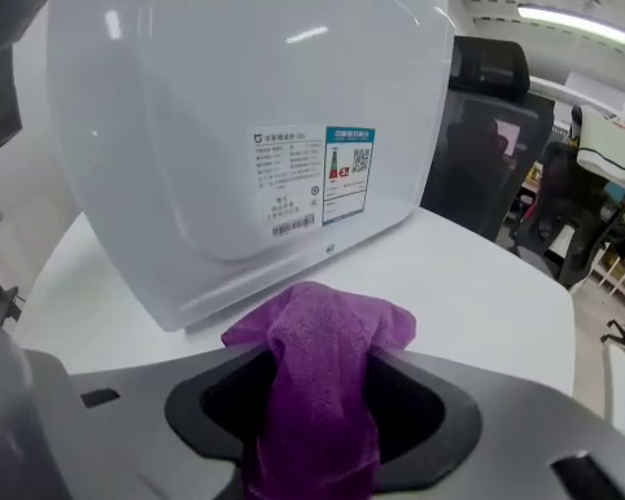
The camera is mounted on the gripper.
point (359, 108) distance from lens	0.106 m
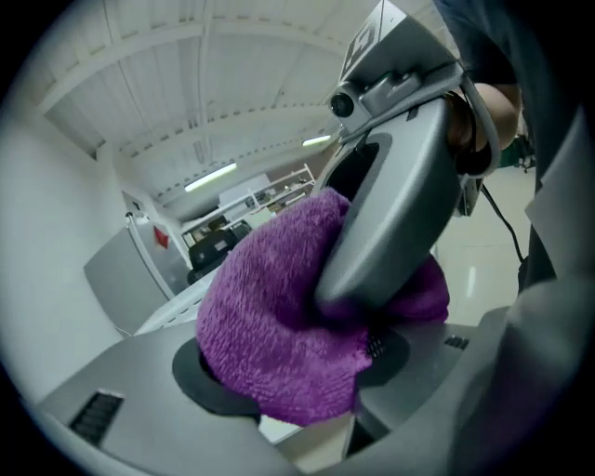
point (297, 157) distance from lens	4.375 m
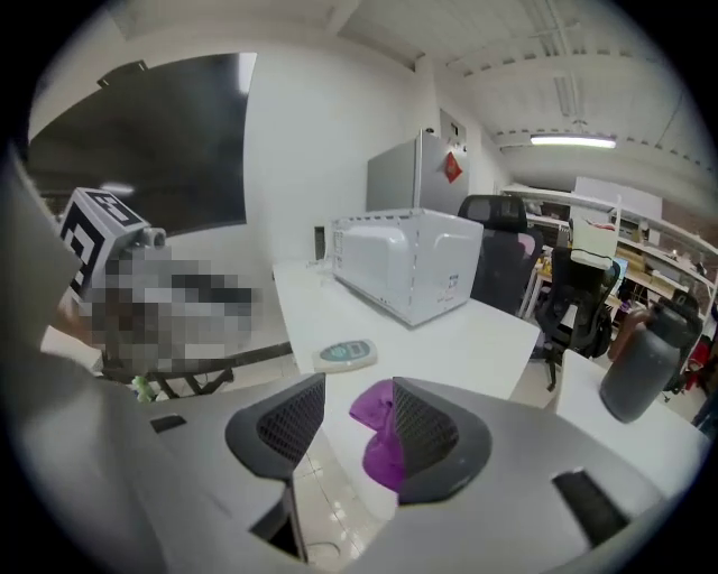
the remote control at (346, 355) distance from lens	0.271 m
